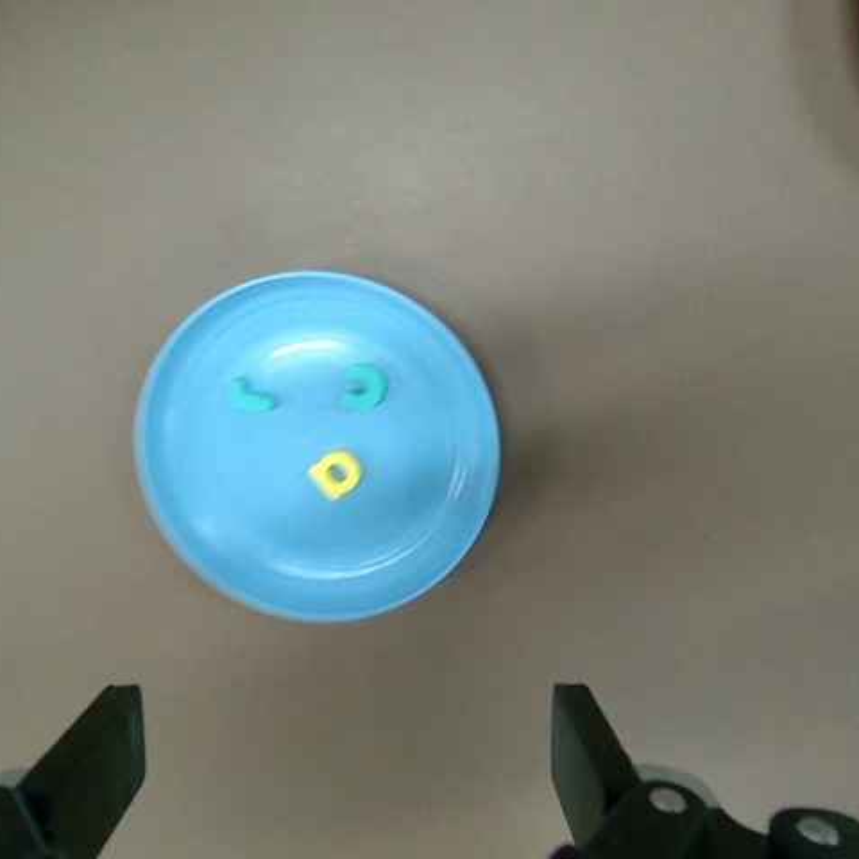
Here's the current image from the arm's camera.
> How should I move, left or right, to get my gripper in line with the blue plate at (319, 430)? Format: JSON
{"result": "left"}
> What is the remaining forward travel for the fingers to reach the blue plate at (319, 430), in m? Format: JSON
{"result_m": 0.232}
